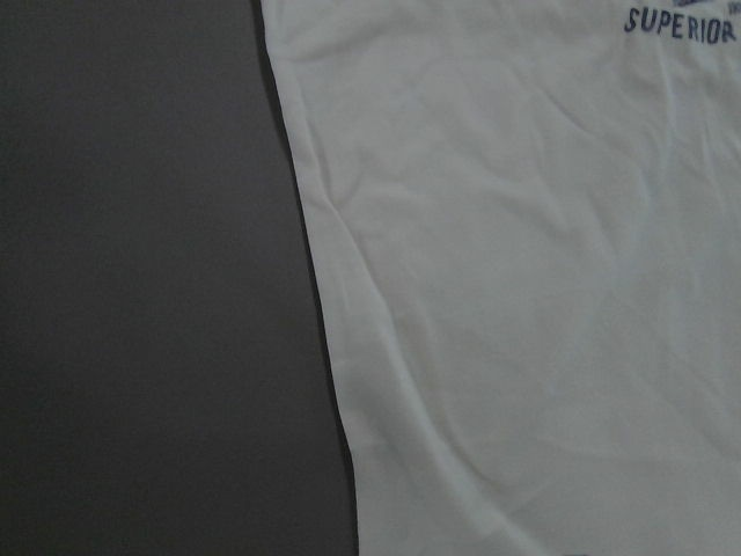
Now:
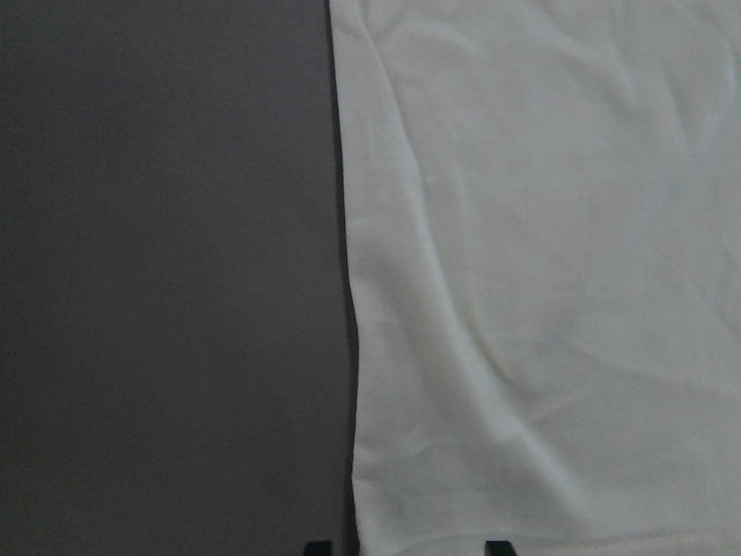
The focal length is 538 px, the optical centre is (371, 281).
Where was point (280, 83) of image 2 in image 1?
[264, 255]
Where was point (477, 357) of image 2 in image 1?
[457, 463]
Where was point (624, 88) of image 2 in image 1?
[554, 213]
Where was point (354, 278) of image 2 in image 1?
[344, 411]
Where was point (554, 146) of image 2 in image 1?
[500, 272]
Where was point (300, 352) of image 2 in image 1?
[305, 481]
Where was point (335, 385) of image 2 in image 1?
[338, 505]
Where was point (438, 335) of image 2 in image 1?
[421, 449]
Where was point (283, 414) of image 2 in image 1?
[296, 536]
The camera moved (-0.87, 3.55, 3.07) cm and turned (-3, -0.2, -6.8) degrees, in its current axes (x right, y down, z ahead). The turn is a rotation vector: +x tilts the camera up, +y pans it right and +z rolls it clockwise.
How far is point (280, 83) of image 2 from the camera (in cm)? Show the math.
In image 1: (264, 255)
Lens distortion: small
Corrected for the turn = (264, 255) rotated by (3, 0.2, 6.8) degrees = (271, 214)
Parallax in y = 214 − 83 = 131 px
Pixels from centre = 214 − 281 = -67 px
Depth = (focal length × move down − pixels from centre × move ahead) ÷ parallax = (538 × 3.55 − (-67) × 3.07) ÷ 131 = (1909.9 − (-205.69)) ÷ 131 = 2115.59 ÷ 131 = 16.1 cm
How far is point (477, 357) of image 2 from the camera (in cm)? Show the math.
In image 1: (457, 463)
Lens distortion: small
Corrected for the turn = (457, 463) rotated by (3, 0.2, 6.8) degrees = (437, 441)
Parallax in y = 441 − 357 = 84 px
Pixels from centre = 441 − 281 = 160 px
Depth = (focal length × move down − pixels from centre × move ahead) ÷ parallax = (538 × 3.55 − 160 × 3.07) ÷ 84 = (1909.9 − 491.2) ÷ 84 = 1418.7 ÷ 84 = 16.9 cm
